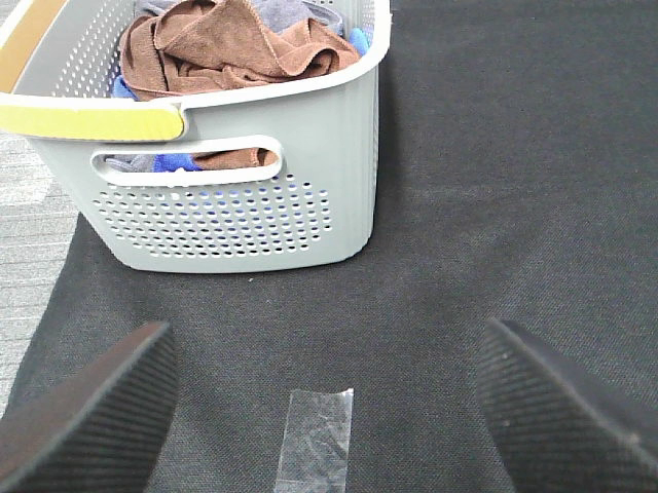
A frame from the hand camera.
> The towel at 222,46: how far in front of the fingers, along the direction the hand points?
38 cm
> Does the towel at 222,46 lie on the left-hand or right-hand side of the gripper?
Left
